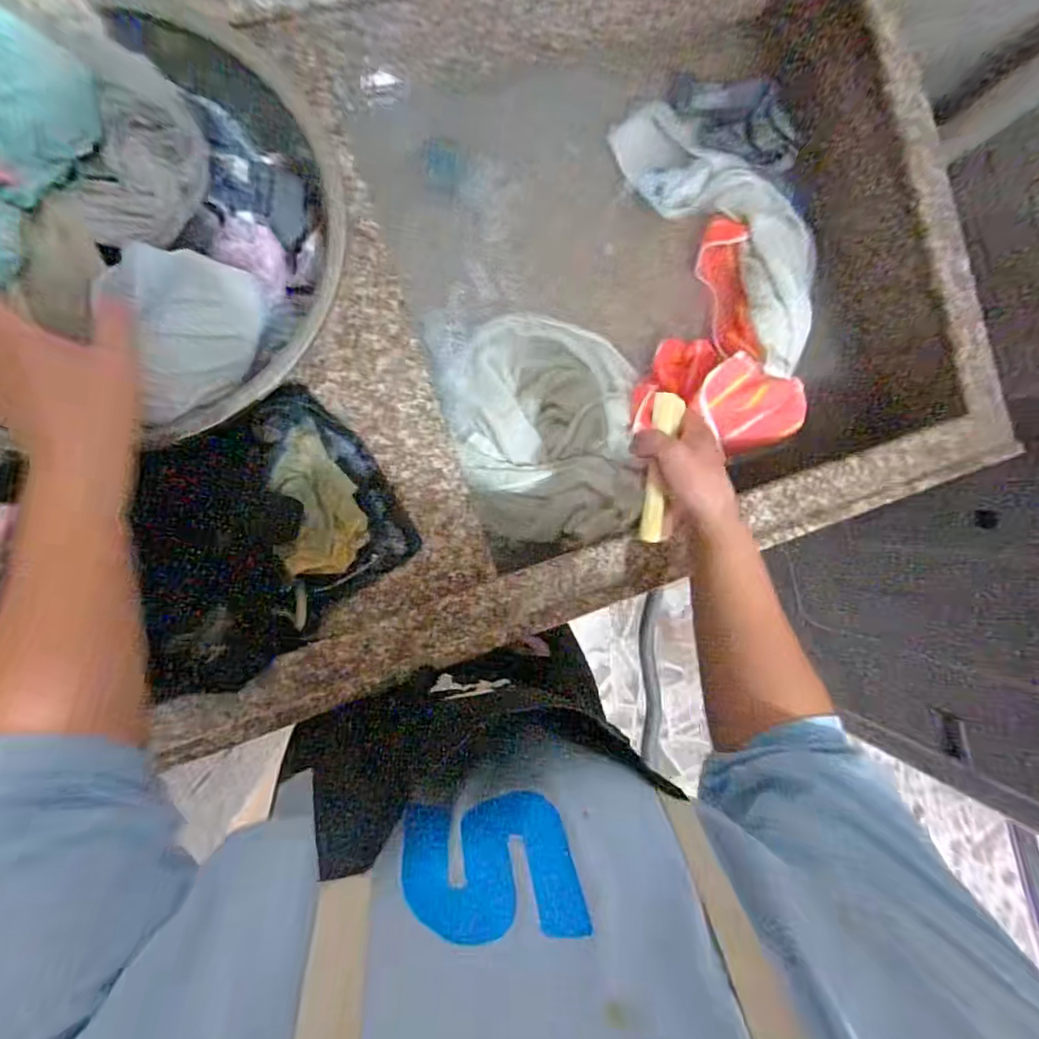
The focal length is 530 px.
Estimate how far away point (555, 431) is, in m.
0.616
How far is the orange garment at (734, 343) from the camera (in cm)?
64.3
